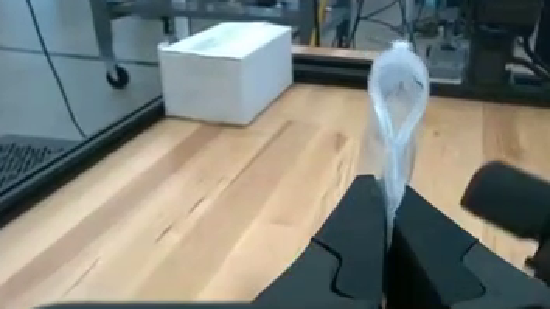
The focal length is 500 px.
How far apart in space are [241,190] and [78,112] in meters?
2.36

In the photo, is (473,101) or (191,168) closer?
(191,168)

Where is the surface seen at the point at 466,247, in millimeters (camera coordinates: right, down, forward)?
(28, 13, 71)

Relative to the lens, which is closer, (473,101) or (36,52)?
(473,101)

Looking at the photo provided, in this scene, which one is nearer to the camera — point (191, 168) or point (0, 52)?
point (191, 168)

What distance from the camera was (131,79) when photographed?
296.9 cm

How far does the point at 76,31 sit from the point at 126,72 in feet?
3.74

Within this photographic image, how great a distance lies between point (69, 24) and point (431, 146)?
4.03 metres

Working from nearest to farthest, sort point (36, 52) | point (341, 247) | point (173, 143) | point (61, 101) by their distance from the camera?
point (341, 247) < point (173, 143) < point (61, 101) < point (36, 52)

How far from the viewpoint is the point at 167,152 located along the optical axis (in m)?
0.53

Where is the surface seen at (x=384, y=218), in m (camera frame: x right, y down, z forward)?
(0.018, 0.011, 0.084)

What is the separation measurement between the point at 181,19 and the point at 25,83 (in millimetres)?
986

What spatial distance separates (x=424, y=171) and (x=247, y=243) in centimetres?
18.8

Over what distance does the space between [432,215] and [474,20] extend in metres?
0.54

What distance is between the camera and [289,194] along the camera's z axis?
1.462 feet

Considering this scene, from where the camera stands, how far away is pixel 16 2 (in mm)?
5147

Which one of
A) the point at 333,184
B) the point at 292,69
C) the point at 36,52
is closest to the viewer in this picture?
the point at 333,184

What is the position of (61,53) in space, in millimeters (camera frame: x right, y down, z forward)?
(-1389, -668, 3429)

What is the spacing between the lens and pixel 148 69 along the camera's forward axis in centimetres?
313.1

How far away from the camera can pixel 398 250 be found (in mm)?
80

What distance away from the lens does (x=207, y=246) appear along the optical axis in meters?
0.39

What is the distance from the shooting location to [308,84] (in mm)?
690

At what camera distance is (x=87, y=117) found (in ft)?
8.35
